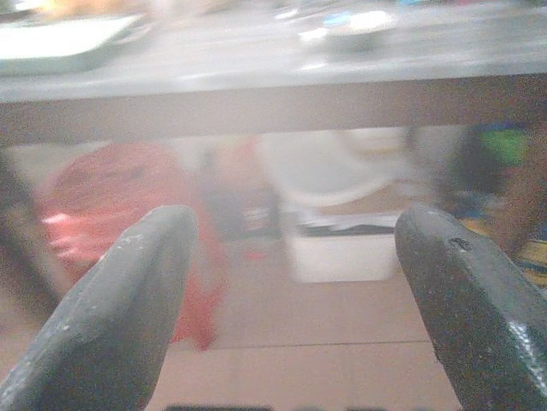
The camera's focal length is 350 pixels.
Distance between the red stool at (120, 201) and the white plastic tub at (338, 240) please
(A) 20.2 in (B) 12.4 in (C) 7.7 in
(A) 20.2 in
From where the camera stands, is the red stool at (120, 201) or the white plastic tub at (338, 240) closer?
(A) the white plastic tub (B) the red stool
(B) the red stool
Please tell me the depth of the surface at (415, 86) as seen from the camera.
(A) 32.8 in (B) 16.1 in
(B) 16.1 in
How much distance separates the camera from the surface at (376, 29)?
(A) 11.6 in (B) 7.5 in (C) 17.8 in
(C) 17.8 in
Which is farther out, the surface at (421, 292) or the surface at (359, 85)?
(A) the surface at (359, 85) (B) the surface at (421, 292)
(A) the surface at (359, 85)
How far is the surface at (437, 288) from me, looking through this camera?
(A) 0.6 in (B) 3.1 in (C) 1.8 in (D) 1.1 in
(B) 3.1 in
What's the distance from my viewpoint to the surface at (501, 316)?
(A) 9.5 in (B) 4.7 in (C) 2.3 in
(C) 2.3 in
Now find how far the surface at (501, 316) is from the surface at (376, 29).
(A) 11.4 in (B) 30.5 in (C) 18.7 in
(C) 18.7 in
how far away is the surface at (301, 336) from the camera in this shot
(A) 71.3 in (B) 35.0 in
(B) 35.0 in
